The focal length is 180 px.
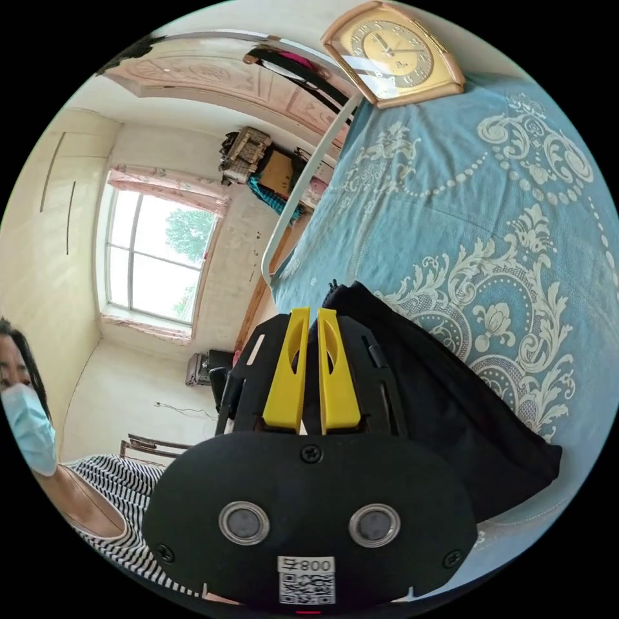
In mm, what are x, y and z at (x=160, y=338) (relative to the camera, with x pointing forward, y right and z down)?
(3071, -3266, 507)

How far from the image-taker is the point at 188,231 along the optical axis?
241.6 cm

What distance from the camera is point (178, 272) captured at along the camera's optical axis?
2803 millimetres

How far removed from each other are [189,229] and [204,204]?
1.865ft

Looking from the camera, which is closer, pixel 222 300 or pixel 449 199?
pixel 449 199

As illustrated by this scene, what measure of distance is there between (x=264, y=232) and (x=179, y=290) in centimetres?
206.9

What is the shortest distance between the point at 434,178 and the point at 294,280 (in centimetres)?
52.1

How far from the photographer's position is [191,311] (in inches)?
131.35

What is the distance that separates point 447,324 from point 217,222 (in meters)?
3.095

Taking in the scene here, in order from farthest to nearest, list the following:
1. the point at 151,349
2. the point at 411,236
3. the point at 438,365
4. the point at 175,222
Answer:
the point at 151,349, the point at 175,222, the point at 411,236, the point at 438,365

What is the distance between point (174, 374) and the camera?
3188 mm

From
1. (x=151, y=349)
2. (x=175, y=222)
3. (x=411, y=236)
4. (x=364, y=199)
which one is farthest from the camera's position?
(x=151, y=349)

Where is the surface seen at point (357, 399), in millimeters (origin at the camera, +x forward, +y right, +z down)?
(67, 18, 34)

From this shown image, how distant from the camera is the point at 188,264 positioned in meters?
2.748

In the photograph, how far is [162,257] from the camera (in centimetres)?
249.0

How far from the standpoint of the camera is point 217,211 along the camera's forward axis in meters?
2.240

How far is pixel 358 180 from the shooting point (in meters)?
0.435

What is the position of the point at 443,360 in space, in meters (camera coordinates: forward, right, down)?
(0.186, 0.163, 0.056)

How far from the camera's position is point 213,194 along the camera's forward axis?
204.5cm

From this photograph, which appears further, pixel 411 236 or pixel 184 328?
pixel 184 328

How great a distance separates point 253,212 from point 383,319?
2.910 m

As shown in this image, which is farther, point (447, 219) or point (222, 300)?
point (222, 300)

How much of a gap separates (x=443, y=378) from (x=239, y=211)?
305.3 centimetres
